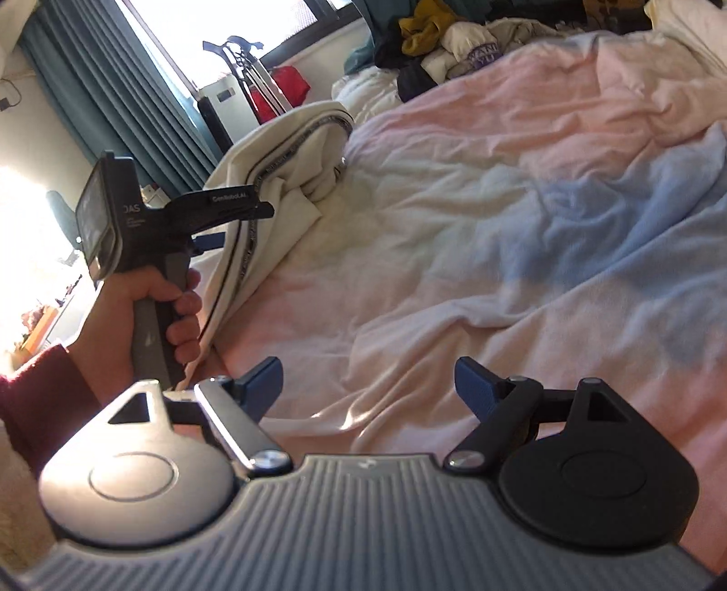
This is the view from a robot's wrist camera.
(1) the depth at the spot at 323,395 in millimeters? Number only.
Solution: 221
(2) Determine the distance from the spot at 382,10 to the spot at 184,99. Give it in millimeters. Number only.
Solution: 1028
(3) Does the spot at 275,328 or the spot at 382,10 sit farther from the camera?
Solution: spot at 382,10
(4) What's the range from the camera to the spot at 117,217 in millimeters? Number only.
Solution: 174
